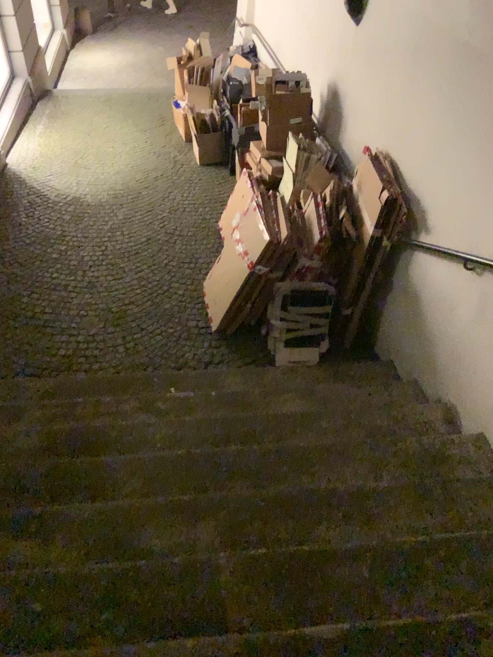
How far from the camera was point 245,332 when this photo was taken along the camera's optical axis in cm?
408

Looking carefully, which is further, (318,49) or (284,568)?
(318,49)

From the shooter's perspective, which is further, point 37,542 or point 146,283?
point 146,283

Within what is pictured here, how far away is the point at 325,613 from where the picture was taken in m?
1.70

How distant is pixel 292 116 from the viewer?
4.44 m

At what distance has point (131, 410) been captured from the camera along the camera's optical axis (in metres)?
3.07

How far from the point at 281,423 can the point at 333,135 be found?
8.40 ft

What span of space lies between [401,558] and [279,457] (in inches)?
30.4

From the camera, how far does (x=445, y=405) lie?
2.93 metres

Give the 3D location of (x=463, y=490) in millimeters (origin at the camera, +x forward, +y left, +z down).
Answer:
(2322, -908, 679)

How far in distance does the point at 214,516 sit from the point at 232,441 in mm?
599

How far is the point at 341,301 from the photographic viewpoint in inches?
150

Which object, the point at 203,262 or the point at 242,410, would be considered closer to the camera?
the point at 242,410

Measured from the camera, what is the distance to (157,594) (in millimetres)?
1753

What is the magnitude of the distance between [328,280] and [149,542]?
2282 millimetres

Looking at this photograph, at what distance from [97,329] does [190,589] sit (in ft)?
8.39

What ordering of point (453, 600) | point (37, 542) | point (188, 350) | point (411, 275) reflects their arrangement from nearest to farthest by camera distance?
point (453, 600) → point (37, 542) → point (411, 275) → point (188, 350)

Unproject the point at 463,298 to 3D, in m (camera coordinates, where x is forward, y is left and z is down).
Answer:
(2.67, -1.05, -0.14)

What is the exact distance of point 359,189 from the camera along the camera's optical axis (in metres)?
3.46

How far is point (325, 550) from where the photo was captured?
6.20ft

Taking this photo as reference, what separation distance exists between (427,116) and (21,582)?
110 inches

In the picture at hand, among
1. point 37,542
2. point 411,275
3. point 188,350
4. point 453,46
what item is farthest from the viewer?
point 188,350

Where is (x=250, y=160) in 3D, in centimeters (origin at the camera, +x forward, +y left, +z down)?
(490, -4, -149)
